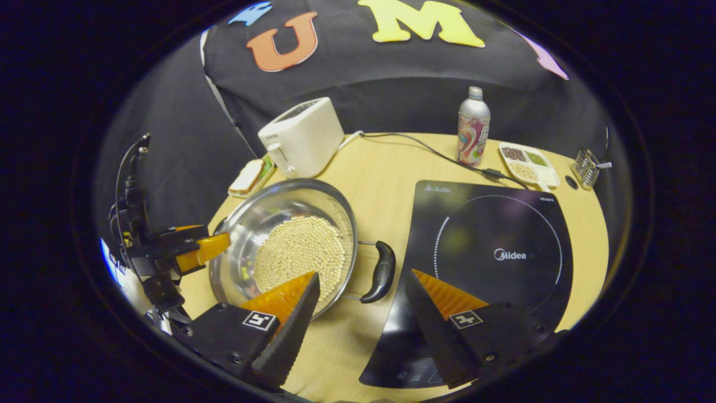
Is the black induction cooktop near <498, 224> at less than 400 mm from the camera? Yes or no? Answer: Yes.
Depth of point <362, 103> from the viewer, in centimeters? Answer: 51.3 cm.
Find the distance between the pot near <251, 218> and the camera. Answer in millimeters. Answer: 290 mm.
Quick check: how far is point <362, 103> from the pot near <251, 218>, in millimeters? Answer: 518 mm.
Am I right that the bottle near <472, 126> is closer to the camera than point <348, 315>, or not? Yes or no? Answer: No.
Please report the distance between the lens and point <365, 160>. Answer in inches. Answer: 16.8 in.
